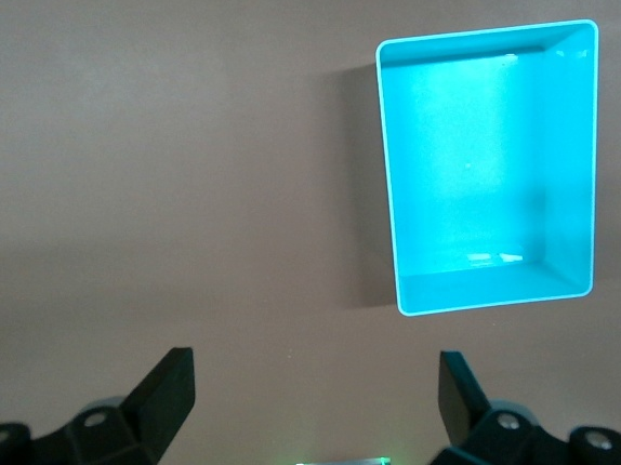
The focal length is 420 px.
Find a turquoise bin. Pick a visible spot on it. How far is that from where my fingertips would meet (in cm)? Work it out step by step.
Where the fingertips would meet: pixel (321, 359), depth ≈ 16.4 cm
Turquoise bin: pixel (489, 110), depth ≈ 56.2 cm
Forward = object depth − fingertip depth = 56.2 − 16.4 = 39.8 cm
Right of the fingertips ≈ 20.0 cm
Down from the fingertips ≈ -19.0 cm
Distance = √(forward² + right² + down²) = √(39.8² + 20.0² + (-19.0)²) = 48.4 cm
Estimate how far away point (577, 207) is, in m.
0.513
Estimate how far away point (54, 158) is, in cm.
56.4
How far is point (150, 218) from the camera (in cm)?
58.4
